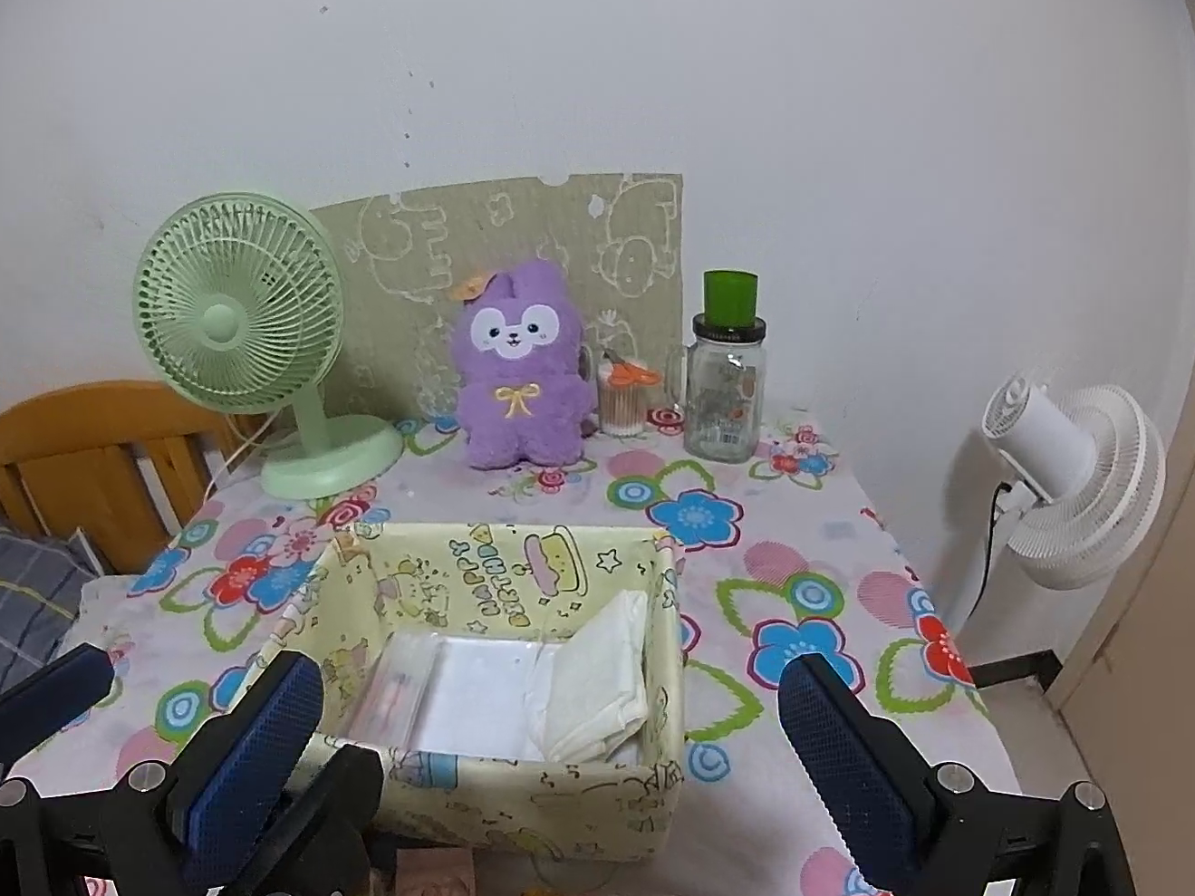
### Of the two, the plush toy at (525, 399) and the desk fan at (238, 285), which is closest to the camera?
the desk fan

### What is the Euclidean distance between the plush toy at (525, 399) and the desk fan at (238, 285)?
11.6 inches

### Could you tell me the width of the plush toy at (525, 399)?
4.9 inches

